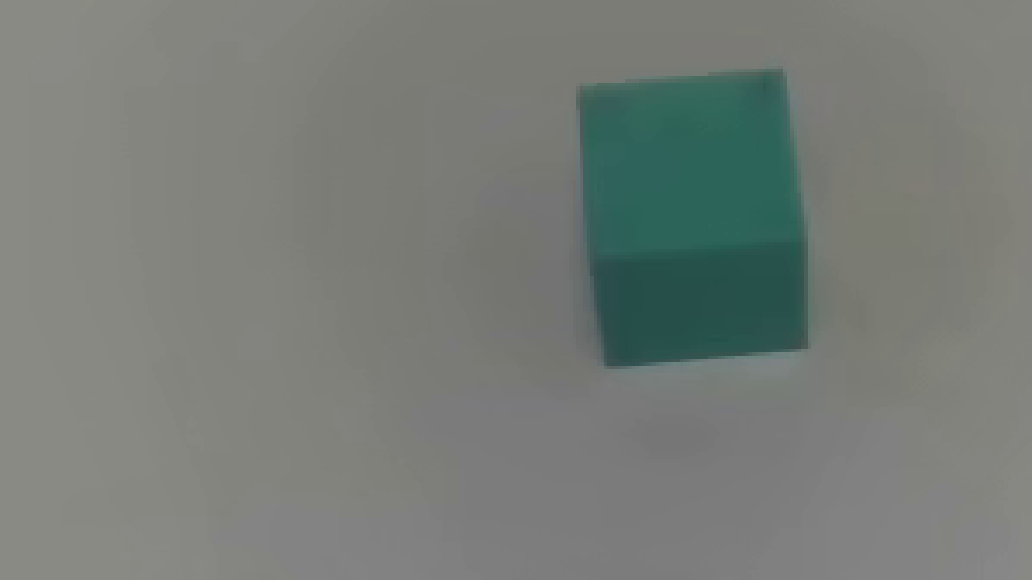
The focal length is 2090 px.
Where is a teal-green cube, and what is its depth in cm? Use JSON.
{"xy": [695, 222], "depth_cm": 38.1}
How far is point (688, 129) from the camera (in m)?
0.393
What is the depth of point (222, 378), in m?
0.413
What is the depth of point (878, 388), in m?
0.402
